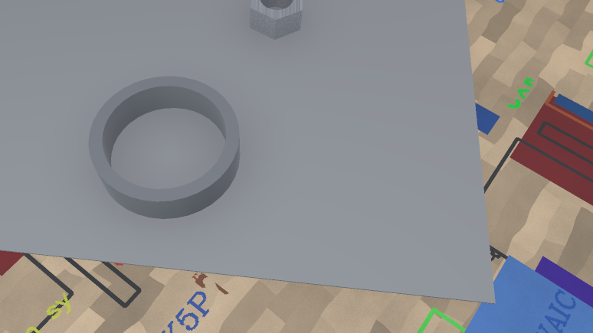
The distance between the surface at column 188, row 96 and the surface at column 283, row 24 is 9 cm.
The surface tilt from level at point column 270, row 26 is 90 degrees.
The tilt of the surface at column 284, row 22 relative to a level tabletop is 90 degrees.
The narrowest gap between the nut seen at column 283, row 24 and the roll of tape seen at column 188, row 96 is 8 cm.
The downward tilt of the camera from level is 59 degrees.
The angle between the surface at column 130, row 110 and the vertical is 0 degrees.
